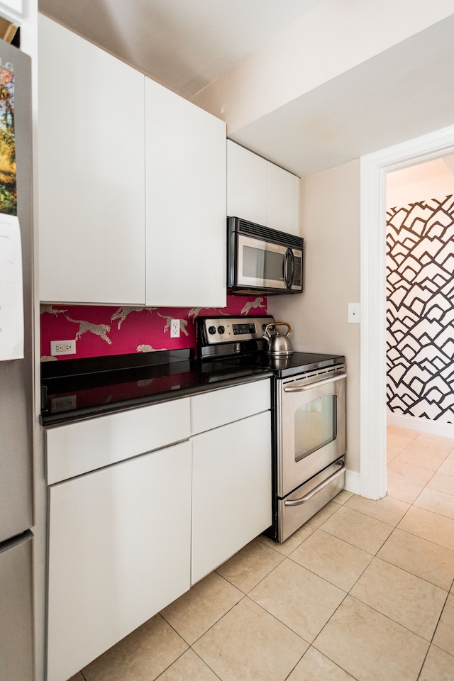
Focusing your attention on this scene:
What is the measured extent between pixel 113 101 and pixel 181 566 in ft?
6.13

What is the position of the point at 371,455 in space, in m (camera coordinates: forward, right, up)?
(2.19, 0.94, -0.75)

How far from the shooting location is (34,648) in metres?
0.81

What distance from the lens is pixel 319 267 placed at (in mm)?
2396

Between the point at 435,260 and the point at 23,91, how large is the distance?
11.7ft

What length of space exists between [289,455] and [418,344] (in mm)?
2399

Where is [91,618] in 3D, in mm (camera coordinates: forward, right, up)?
(1062, -430, -878)

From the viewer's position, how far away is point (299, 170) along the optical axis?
7.71 feet

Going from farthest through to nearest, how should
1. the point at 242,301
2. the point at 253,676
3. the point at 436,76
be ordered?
the point at 242,301
the point at 436,76
the point at 253,676

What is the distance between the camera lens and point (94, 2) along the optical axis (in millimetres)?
1437

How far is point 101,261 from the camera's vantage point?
135 centimetres

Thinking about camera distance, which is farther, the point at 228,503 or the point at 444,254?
the point at 444,254

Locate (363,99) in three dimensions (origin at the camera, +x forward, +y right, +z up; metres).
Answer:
(1.57, 0.64, 1.13)

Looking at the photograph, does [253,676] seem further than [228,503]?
No

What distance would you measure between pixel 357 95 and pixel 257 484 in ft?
6.22

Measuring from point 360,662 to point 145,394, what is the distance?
3.90 ft

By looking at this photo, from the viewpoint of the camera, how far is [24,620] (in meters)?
0.78

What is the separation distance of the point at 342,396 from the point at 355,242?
102 cm

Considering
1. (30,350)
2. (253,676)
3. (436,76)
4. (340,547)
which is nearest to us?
(30,350)

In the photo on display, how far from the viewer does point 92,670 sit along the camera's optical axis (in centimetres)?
115

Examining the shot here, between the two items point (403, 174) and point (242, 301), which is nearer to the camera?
point (242, 301)

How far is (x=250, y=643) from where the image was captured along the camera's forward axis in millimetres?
1230

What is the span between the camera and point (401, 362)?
3.56 meters
